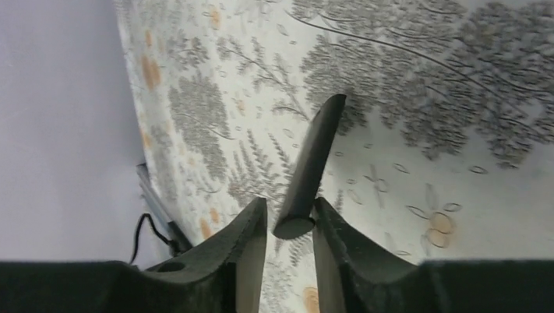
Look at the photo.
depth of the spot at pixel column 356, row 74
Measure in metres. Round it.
~0.15 m.
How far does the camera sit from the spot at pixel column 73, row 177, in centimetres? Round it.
~65 cm.
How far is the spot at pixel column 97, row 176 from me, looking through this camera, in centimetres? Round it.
~67 cm.
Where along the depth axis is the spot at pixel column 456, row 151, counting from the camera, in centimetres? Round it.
~12 cm.
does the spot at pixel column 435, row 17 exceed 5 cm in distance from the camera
Yep.
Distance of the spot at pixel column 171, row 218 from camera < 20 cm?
Nope.
